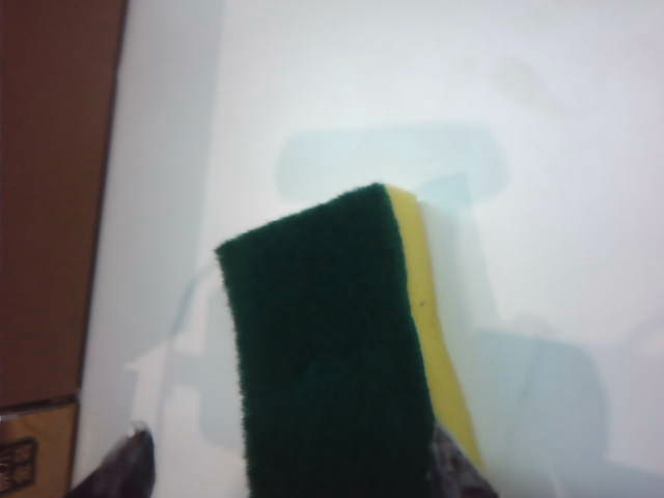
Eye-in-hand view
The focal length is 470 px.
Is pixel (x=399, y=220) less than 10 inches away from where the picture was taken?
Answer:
Yes.
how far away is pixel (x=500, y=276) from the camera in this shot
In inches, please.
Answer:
5.9
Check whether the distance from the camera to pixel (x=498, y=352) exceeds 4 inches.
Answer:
Yes.
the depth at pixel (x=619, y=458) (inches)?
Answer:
5.0
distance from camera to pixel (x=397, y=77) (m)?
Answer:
0.177
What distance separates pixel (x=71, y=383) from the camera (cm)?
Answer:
24.9
